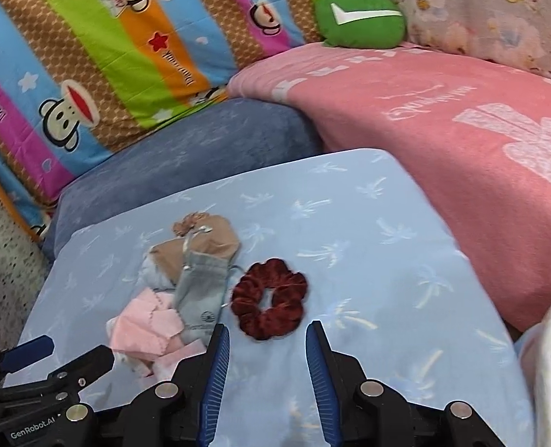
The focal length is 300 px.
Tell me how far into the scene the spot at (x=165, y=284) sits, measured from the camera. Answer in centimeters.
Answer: 33.2 cm.
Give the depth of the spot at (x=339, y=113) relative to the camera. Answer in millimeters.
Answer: 578 mm.
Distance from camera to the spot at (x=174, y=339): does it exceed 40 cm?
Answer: No.
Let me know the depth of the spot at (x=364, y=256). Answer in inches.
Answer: 12.2 in.
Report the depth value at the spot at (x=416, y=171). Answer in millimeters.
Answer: 446 mm.
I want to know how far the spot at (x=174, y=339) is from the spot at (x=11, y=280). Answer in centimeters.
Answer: 81.1 cm.
